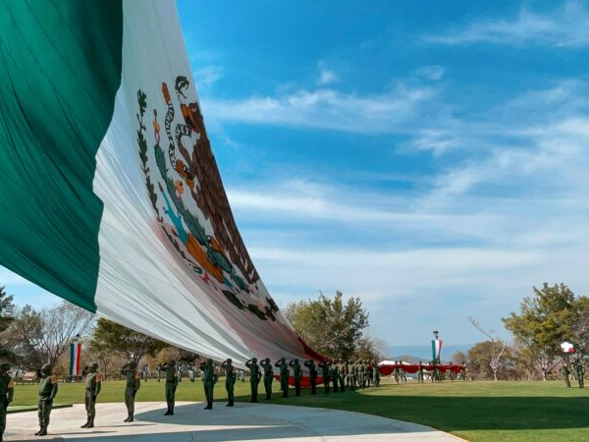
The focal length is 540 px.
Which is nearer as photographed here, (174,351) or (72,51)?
(72,51)

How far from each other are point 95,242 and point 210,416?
4.74 m

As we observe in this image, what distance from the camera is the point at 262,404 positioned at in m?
14.0

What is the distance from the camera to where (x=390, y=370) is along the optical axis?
101ft

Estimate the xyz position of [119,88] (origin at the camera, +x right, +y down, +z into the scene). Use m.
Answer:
(-3.66, -2.75, 11.04)

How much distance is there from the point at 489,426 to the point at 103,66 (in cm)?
948

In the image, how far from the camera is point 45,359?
4437cm

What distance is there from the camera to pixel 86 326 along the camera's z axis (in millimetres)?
44722

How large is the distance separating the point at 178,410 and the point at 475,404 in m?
6.90

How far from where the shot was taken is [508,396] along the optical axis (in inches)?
581

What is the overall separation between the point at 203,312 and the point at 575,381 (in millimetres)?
20574

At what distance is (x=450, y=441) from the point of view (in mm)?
7199

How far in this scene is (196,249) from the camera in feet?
44.2

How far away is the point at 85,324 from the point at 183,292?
35032 mm

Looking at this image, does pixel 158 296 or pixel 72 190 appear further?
pixel 158 296

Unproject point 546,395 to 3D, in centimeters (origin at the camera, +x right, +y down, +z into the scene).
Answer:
(690, 479, 1511)

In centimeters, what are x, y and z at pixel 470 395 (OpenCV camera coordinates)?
(490, 486, 1524)

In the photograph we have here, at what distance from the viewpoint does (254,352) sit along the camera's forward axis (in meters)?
16.9

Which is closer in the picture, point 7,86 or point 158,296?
point 7,86

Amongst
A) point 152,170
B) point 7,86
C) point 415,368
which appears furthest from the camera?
point 415,368

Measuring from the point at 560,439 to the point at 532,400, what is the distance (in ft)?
22.0

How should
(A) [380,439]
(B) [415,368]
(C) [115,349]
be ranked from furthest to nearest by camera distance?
(C) [115,349] > (B) [415,368] > (A) [380,439]

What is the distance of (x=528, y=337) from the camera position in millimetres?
40613
